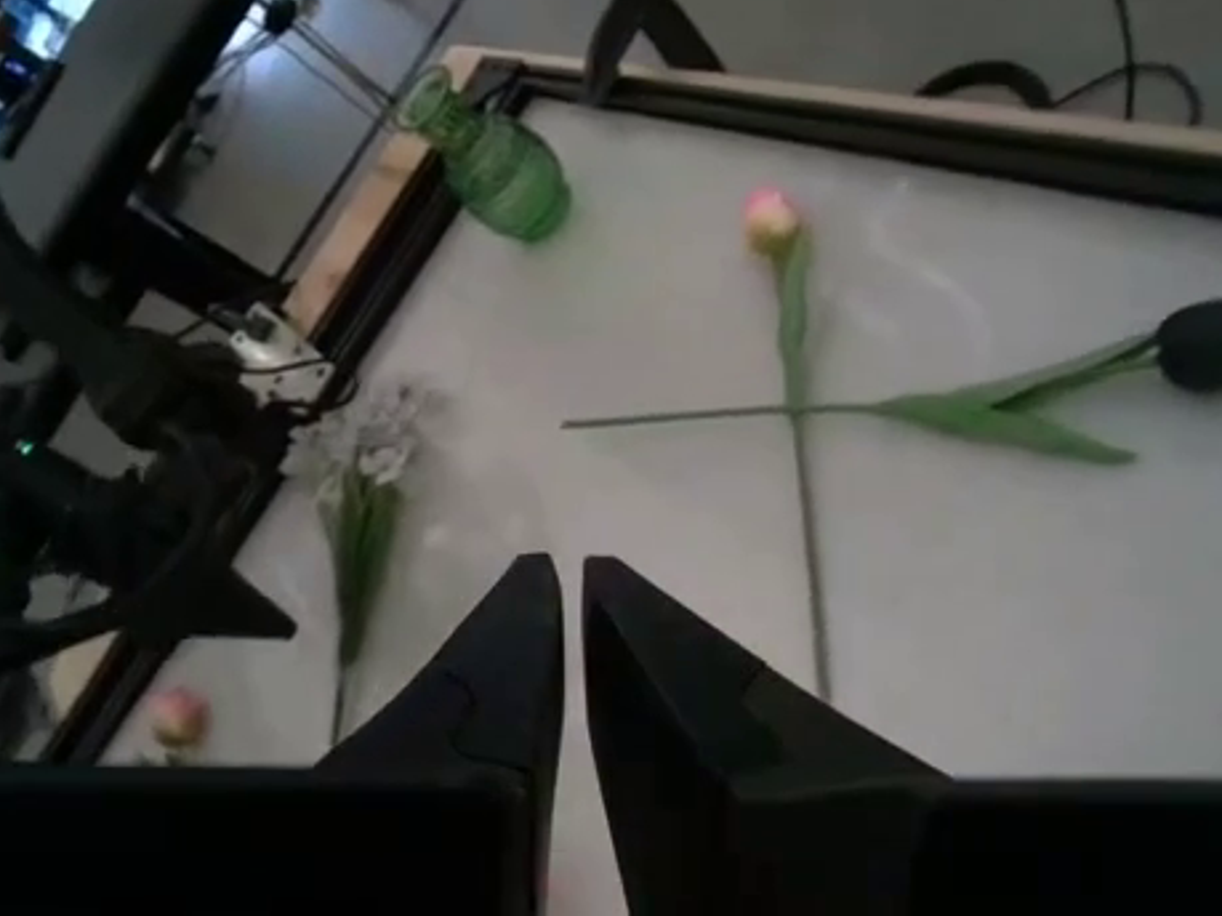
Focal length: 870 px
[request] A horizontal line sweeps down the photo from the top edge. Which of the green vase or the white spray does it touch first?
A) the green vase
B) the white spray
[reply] A
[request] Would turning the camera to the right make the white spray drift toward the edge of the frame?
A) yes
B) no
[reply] A
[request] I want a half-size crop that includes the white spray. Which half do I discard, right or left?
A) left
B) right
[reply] B
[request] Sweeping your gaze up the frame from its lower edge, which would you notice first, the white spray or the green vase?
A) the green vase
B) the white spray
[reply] B
